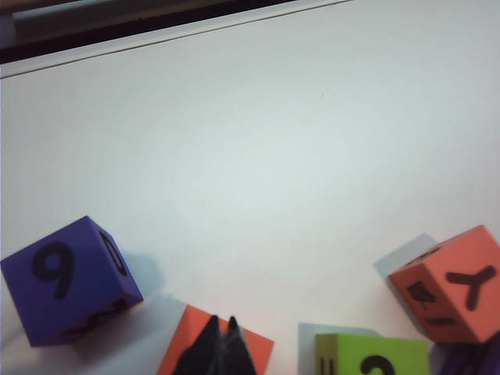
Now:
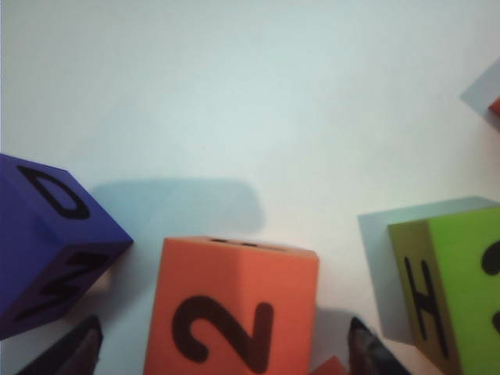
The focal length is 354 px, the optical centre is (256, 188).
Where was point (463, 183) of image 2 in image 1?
[366, 319]
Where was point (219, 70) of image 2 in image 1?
[235, 202]
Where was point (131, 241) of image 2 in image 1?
[142, 300]
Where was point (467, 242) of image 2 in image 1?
[355, 352]
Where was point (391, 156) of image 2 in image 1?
[327, 289]
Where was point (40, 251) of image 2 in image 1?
[106, 292]
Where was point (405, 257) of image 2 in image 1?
[322, 357]
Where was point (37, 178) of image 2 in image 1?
[106, 241]
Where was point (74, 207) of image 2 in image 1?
[120, 266]
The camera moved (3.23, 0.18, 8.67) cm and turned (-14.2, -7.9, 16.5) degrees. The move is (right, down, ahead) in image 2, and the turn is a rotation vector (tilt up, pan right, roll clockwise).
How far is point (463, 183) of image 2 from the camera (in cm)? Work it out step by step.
Match in image 1: (366, 319)
Lens distortion: small
With the camera's turn undone = (366, 319) rotated by (14.2, 7.9, -16.5) degrees = (436, 188)
Shift in x = 436 - 463 = -27 px
Pixels from centre = 436 - 256 = 180 px
Depth = (focal length · move right - pixels from centre · move ahead) / shift = (354 · 3.23 - 180 · 8.67) / (-27) = (1143.42 - 1560.6) / (-27) = -417.18 / (-27) = 15.5 cm
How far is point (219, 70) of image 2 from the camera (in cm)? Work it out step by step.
Match in image 1: (235, 202)
Lens distortion: small
With the camera's turn undone = (235, 202) rotated by (14.2, 7.9, -16.5) degrees = (276, 113)
Shift in x = 276 - 219 = 57 px
Pixels from centre = 276 - 256 = 20 px
Depth = (focal length · move right - pixels from centre · move ahead) / shift = (354 · 3.23 - 20 · 8.67) / 57 = (1143.42 - 173.4) / 57 = 970.02 / 57 = 17.0 cm
